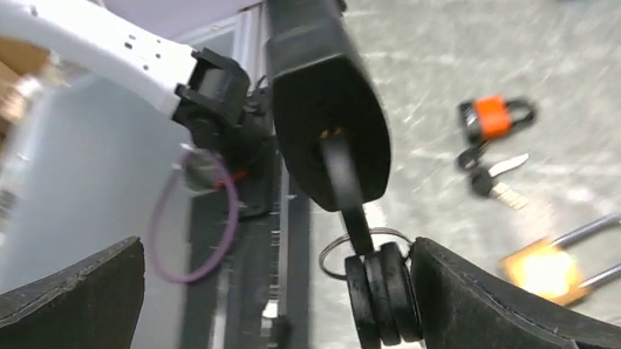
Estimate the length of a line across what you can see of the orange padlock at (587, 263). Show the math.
True size ≈ 4.9 cm
Edge pixels: (571, 232), (598, 285)
Size in pixels = √((598 - 571)² + (285 - 232)²) = 59 px
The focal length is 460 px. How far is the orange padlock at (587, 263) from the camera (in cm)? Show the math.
Distance = focal length × true size / size in pixels = 460 × 4.9 / 59 = 38.2 cm
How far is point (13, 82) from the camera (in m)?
2.22
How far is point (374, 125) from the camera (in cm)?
11.6
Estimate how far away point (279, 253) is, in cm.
51.6
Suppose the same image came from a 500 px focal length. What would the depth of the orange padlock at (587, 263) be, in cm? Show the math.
Distance = focal length × true size / size in pixels = 500 × 4.9 / 59 = 41.5 cm
